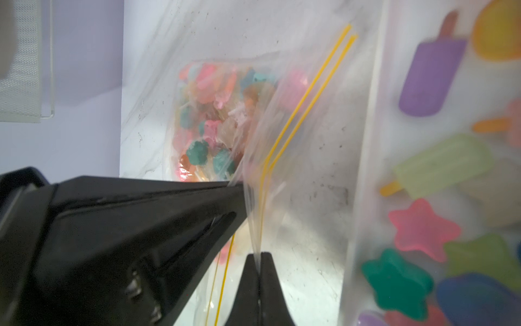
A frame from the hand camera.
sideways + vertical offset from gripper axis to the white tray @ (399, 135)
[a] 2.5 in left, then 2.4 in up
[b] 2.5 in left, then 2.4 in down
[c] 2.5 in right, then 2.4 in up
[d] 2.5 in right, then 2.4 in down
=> c
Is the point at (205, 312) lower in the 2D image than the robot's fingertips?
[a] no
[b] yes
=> b
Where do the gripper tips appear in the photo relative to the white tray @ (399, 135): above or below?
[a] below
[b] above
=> a
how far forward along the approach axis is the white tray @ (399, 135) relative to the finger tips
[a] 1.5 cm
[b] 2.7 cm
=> a
